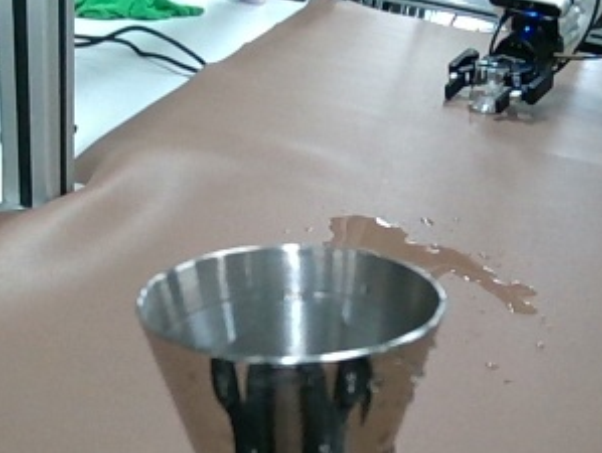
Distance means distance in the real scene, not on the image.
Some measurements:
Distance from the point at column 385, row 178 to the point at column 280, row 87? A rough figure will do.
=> Going straight from the point at column 280, row 87 to the point at column 385, row 178 covers 30 cm.
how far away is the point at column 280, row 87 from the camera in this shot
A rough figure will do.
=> The point at column 280, row 87 is at a depth of 104 cm.
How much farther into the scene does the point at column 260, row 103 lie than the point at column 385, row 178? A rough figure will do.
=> How much farther the point at column 260, row 103 is than the point at column 385, row 178 from the camera: 17 cm.
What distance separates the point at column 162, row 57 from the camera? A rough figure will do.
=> The point at column 162, row 57 appears at a camera distance of 110 cm.
